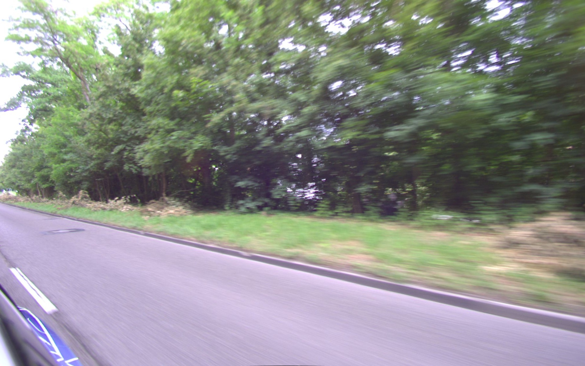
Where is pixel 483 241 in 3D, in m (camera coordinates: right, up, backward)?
(3.43, -1.01, -5.32)

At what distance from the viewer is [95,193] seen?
83.9ft

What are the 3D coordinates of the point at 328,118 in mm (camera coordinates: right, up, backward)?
(1151, 1727, -8518)

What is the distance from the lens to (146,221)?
1097 centimetres

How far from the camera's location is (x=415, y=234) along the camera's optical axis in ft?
20.8

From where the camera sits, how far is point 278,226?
796 centimetres

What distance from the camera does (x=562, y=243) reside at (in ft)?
13.8

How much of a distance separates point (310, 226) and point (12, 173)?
2224 inches

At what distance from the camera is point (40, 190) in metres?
38.4

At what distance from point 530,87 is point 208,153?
30.9 feet

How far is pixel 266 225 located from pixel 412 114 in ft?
15.3

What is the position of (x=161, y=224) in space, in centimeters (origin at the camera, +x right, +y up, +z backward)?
(-418, -136, -1008)

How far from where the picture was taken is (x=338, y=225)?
24.7 ft

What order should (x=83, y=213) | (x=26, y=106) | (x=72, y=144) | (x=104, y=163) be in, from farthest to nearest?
(x=26, y=106) → (x=72, y=144) → (x=104, y=163) → (x=83, y=213)

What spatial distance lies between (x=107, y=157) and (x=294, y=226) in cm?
1610

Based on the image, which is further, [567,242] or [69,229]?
[69,229]

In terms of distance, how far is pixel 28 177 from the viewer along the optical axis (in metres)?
37.5

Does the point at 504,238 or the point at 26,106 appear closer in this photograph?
the point at 504,238

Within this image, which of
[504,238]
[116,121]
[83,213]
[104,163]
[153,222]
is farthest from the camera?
[104,163]

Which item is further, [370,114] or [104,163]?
[104,163]

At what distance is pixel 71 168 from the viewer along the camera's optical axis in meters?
22.6

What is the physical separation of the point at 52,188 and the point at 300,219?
42010mm

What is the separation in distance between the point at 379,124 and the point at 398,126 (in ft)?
1.98
